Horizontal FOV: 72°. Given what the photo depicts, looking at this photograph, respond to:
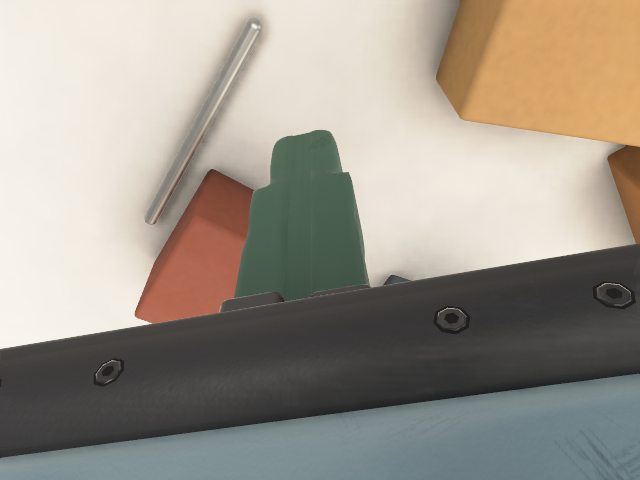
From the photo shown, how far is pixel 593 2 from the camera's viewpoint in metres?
0.160

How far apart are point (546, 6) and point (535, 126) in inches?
1.89

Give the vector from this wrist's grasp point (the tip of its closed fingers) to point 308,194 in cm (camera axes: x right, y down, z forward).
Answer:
(0.1, 1.6, -3.5)

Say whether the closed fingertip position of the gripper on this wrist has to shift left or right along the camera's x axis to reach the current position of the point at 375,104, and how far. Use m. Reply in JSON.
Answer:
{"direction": "right", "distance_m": 0.033}

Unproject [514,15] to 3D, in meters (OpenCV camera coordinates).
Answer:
(0.072, -0.083, 0.163)

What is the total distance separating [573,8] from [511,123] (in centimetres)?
4.6

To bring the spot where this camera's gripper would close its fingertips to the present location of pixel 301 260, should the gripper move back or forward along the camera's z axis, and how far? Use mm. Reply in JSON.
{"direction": "back", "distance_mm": 54}

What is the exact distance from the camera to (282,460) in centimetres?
4.9

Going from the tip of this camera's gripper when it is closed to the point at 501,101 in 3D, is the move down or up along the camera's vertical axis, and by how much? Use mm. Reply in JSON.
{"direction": "up", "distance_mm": 30}

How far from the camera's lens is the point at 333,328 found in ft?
0.207

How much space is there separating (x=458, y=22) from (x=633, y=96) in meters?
0.080

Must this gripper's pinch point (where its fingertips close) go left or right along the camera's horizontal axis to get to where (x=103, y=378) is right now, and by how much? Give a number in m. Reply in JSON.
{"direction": "left", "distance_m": 0.028}

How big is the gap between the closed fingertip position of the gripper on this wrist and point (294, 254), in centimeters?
6.1

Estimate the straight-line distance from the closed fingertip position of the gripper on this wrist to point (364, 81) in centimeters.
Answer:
9.8

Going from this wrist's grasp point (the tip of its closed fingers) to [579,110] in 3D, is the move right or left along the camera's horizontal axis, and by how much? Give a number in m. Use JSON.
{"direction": "right", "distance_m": 0.113}

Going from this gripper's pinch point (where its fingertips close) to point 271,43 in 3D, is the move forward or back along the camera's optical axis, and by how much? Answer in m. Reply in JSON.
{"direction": "forward", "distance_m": 0.064}

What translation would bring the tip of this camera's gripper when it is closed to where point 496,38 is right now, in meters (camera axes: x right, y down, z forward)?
(0.071, -0.049, 0.018)

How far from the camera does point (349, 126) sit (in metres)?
0.242

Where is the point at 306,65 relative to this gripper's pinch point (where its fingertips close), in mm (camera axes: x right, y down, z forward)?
(-3, -60, 71)

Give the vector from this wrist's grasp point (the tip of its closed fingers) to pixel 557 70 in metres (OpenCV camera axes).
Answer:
(0.098, -0.040, 0.026)
